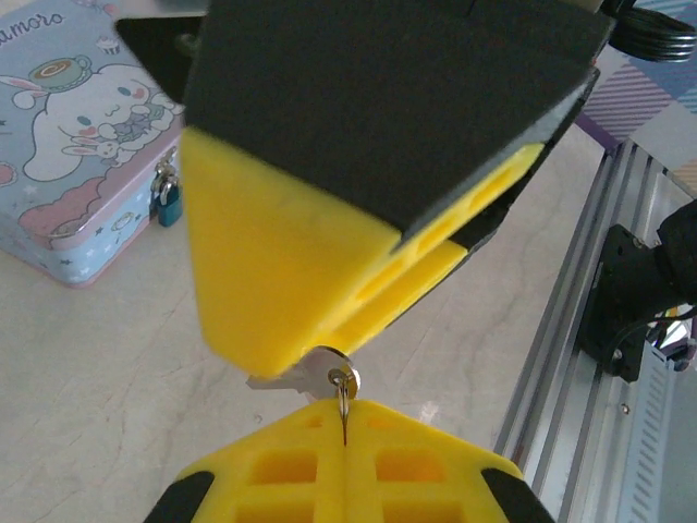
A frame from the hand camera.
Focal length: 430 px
1. Between the spot at pixel x=112, y=472 and the table at x=119, y=361, what's the distance?
0.064 metres
2. How far into the scene is the padlock at x=167, y=199, counting from the camera?
0.300 metres
3. What's the distance to the pale blue tin at x=76, y=154 from the camera position?
0.240 metres
4. What distance separates the table at x=119, y=361 from the camera?
0.270 metres
5. Depth to the spot at pixel x=306, y=144, please.
0.054 metres
6. Along the viewing direction, how far away is the spot at pixel x=22, y=437?
0.236 metres
7. camera to the spot at pixel x=112, y=472 distance pls
0.244 metres
8. Where along the depth axis is the spot at pixel x=398, y=140, counting from the camera?
0.054 metres
